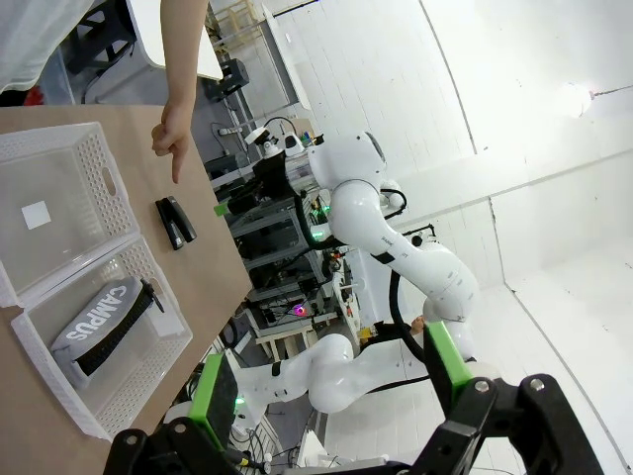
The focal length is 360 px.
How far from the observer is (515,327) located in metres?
3.347

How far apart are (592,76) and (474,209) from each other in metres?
2.395

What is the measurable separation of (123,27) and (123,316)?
1731mm

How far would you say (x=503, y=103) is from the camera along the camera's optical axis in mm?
3427

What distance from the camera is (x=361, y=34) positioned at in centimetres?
340.9

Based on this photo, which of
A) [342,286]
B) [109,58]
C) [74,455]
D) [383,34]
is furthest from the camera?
[383,34]

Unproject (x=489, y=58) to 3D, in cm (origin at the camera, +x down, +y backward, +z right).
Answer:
(-206.5, -326.7, 198.2)

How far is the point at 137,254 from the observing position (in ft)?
1.866

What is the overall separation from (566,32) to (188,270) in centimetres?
471.1

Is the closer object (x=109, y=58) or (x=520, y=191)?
(x=109, y=58)

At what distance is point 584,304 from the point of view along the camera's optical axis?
3.036 m

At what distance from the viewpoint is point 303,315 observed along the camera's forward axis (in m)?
2.892

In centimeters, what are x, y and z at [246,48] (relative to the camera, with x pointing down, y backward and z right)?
(-215.9, -351.2, -70.1)

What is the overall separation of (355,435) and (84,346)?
3017 millimetres

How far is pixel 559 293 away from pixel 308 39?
406.0 cm

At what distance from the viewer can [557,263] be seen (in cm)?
397.5

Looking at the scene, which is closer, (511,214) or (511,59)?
(511,59)

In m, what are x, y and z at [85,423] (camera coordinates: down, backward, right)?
(0.236, -0.368, -0.298)

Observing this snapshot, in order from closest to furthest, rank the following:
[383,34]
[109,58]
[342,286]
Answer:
[109,58], [342,286], [383,34]

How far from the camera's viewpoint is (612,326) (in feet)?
8.205

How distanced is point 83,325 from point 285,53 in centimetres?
316.3

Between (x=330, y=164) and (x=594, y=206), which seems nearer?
(x=330, y=164)

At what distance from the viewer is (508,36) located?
311.2cm
